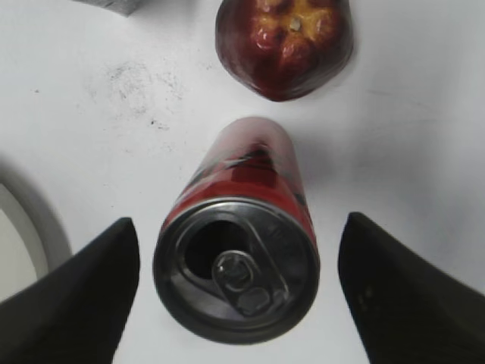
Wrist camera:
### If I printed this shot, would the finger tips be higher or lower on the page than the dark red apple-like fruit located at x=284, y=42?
In the shot, the finger tips appear lower than the dark red apple-like fruit located at x=284, y=42.

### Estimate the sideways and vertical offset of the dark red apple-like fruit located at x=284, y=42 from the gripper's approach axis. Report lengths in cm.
Shift 2.0 centimetres to the right and 5.6 centimetres up.

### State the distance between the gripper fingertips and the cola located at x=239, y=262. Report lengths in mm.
Roughly 5 millimetres.

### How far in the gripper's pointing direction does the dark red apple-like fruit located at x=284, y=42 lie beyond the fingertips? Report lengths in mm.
Roughly 68 millimetres ahead of the tips.

